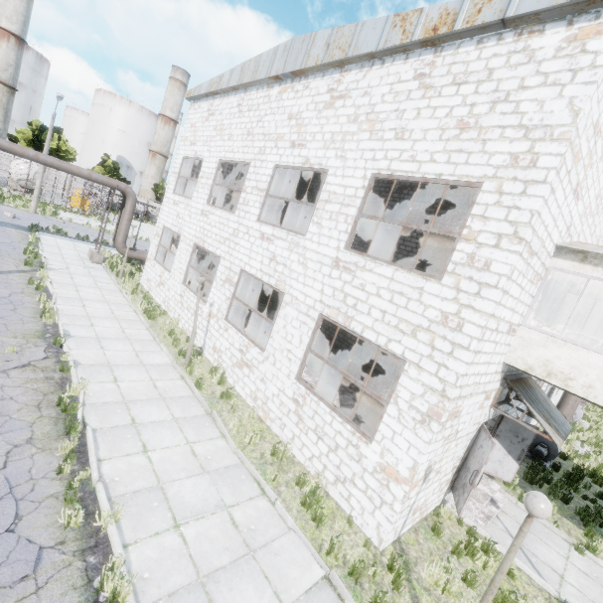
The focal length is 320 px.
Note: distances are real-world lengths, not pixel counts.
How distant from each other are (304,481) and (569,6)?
1081cm

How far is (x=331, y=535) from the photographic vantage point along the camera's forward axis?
654 centimetres

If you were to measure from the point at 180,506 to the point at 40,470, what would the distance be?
2.63 m

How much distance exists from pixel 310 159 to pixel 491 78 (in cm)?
514

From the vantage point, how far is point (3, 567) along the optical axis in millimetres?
4387

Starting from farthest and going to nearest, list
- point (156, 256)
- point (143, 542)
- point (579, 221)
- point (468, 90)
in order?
point (156, 256)
point (579, 221)
point (468, 90)
point (143, 542)

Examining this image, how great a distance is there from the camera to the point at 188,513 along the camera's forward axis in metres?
6.11

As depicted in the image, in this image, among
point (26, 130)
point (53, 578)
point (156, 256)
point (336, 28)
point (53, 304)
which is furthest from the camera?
point (26, 130)

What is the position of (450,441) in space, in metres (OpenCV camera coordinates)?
(3.46, 3.24, 7.37)

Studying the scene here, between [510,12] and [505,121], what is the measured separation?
6.88ft

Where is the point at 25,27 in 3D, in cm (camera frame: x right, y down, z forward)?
(-6338, -6305, 7297)

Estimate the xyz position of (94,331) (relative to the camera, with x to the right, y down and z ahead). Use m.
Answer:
(-7.58, 1.08, 11.78)

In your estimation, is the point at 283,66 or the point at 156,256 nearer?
the point at 283,66

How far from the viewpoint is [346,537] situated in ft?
22.5

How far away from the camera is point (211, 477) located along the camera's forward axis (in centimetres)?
717

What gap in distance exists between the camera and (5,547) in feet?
15.2

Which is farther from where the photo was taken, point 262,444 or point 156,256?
point 156,256

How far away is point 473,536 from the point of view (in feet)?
26.5

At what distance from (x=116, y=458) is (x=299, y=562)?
4.23 m

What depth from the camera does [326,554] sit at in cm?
624

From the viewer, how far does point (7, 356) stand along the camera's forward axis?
8712mm

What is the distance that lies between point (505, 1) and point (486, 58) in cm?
92

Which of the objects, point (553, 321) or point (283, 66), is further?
point (283, 66)
